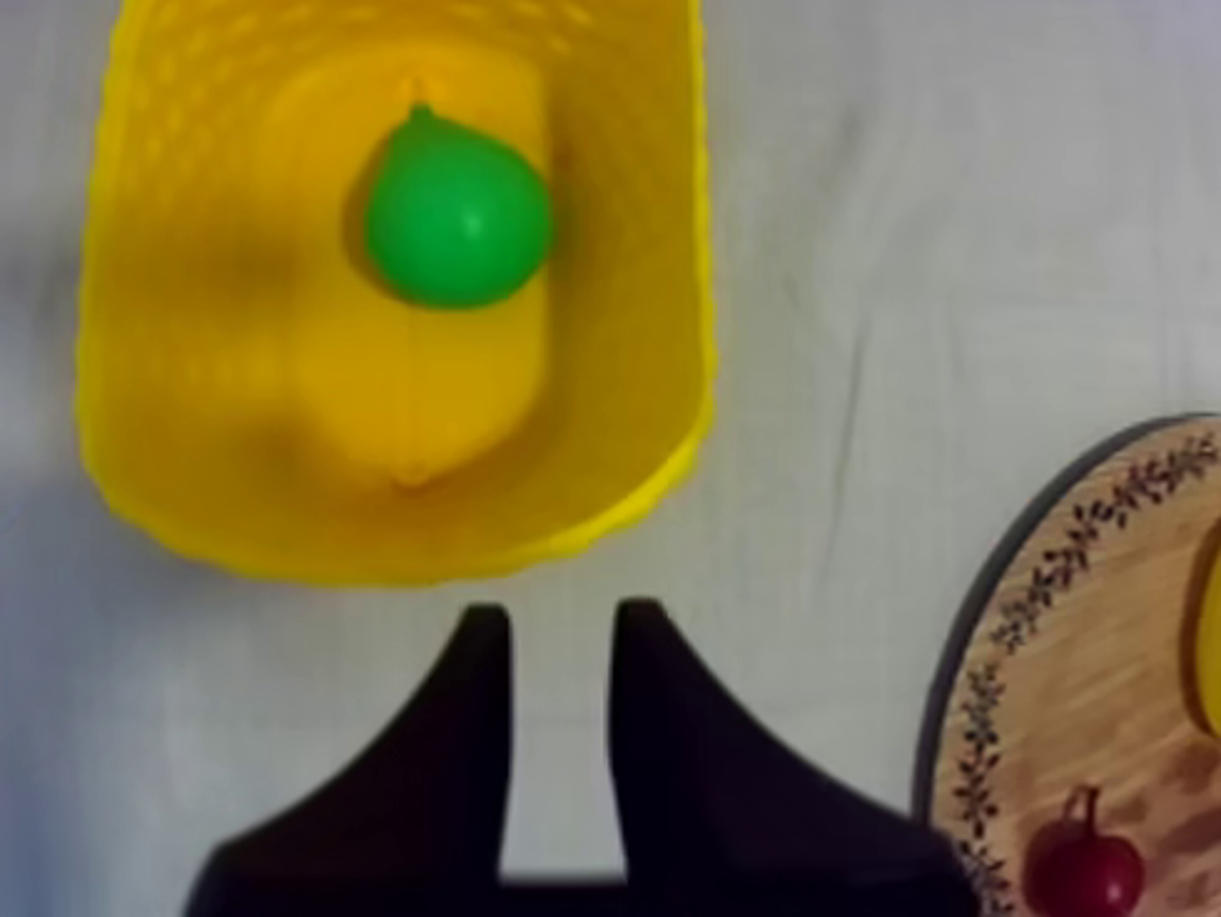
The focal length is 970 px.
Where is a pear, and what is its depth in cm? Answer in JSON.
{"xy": [454, 213], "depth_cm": 32.5}
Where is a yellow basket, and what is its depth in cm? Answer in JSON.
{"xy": [210, 355], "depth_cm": 33.7}
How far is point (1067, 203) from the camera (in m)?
0.412
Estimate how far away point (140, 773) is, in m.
0.381
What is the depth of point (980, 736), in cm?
38.2
